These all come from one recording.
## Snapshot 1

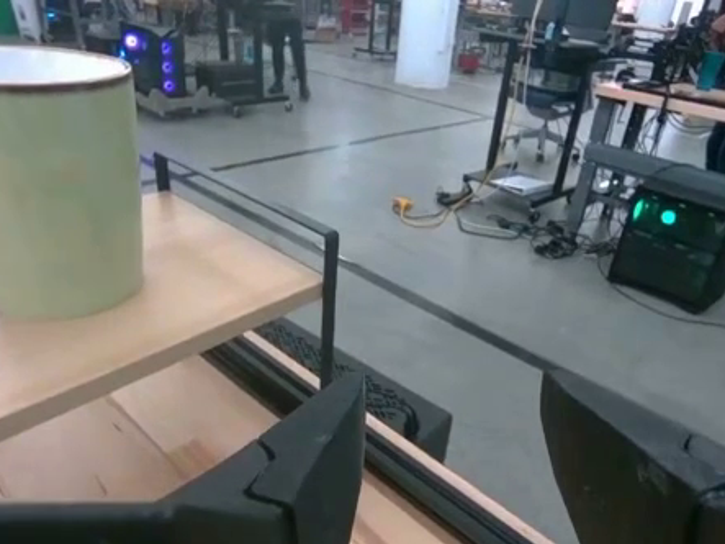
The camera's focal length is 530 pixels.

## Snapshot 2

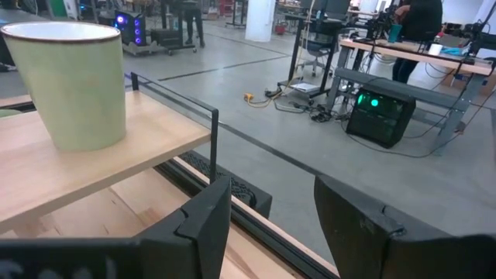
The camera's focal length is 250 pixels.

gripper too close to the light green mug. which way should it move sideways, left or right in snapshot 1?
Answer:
right
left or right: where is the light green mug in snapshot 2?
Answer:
left
